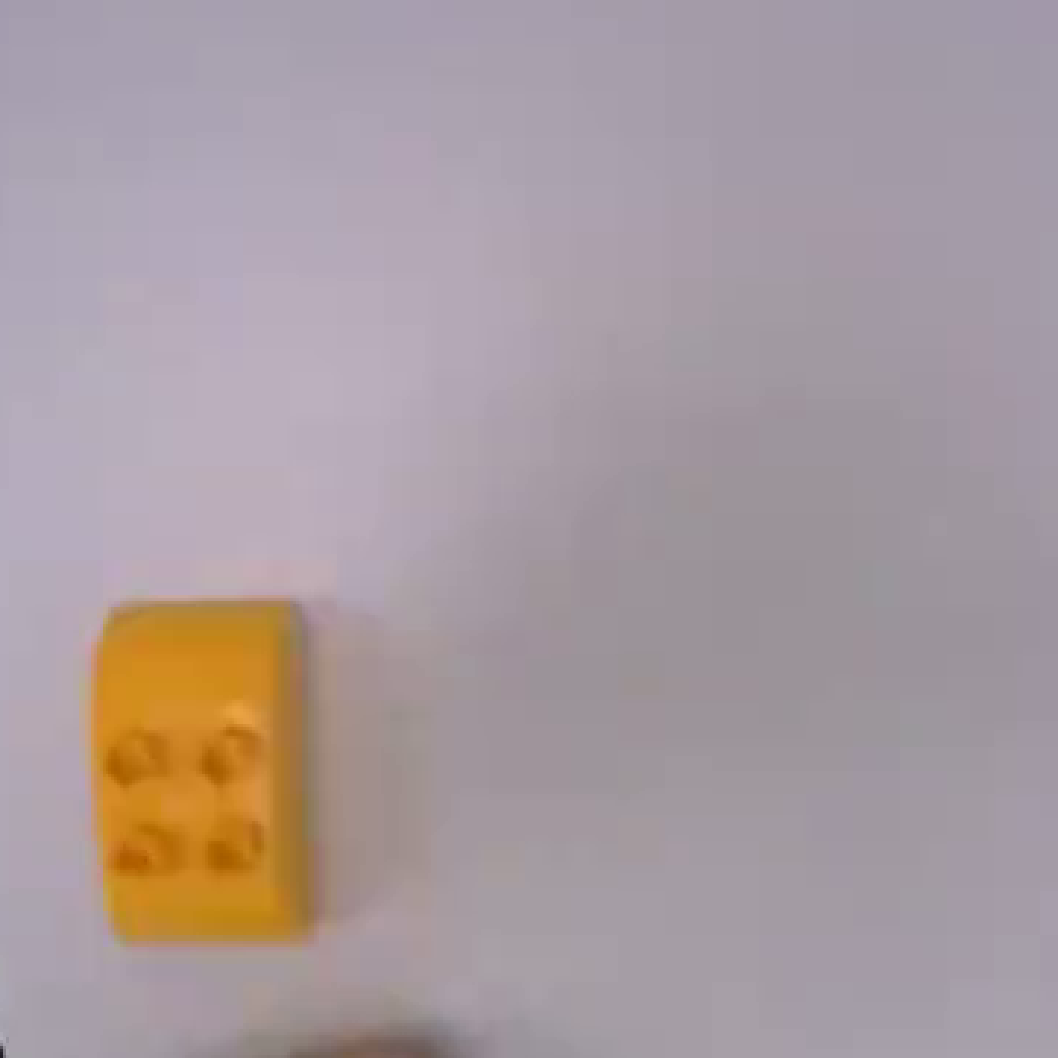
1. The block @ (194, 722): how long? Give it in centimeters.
I make the block @ (194, 722) about 5.7 centimeters.
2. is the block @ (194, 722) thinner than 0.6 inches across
No
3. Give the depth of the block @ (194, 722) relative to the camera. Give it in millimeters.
Looks like 186 millimeters.
